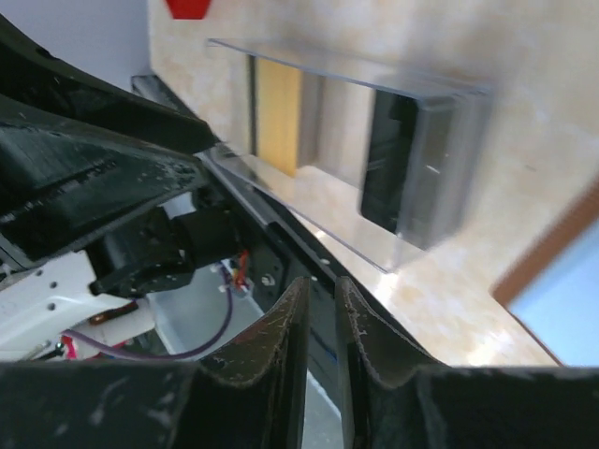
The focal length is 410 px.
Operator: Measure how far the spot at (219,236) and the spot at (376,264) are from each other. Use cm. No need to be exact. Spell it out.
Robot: Twenty centimetres
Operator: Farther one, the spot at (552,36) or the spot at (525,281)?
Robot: The spot at (525,281)
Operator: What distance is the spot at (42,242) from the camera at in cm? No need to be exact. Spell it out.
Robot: Eighteen centimetres
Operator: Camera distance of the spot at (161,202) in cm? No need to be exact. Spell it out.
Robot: Eighteen centimetres
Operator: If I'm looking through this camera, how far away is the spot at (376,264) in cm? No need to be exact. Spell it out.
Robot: Thirty-one centimetres
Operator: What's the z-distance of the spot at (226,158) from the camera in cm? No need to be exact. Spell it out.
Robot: Forty-seven centimetres
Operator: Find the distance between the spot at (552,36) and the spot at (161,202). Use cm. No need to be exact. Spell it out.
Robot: Nineteen centimetres
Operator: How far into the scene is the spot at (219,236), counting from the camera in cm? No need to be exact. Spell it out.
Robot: Forty-five centimetres
